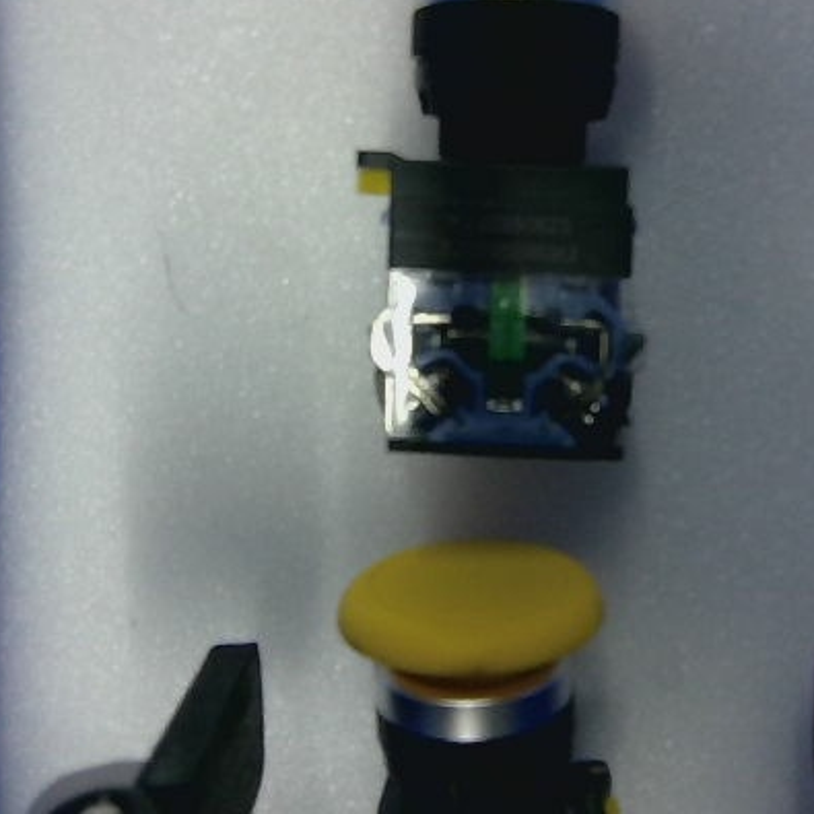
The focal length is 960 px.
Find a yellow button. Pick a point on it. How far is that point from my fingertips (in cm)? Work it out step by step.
Where the fingertips would meet: at (549, 666), depth ≈ 16.0 cm
Yellow button: at (450, 608), depth ≈ 13.8 cm
Forward = object depth - fingertip depth = 13.8 - 16.0 = -2.2 cm
Right of the fingertips ≈ -1.6 cm
Down from the fingertips ≈ -1.6 cm
Distance = √(forward² + right² + down²) = √((-2.2)² + (-1.6)² + (-1.6)²) = 3.2 cm
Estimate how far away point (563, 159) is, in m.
0.13
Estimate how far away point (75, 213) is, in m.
0.16
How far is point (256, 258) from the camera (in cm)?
15.8
